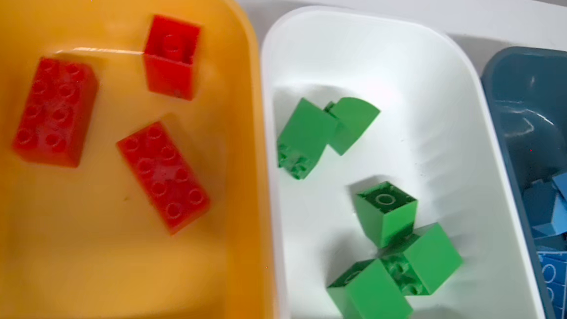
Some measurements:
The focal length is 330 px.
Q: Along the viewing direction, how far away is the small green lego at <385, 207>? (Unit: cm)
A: 24.1 centimeters from the camera.
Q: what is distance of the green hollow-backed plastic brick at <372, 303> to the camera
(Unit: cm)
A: Approximately 20.9 centimeters.
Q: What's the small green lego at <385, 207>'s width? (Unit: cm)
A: Somewhere near 4.2 centimeters.
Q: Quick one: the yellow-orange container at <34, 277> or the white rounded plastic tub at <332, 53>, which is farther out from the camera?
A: Looks like the white rounded plastic tub.
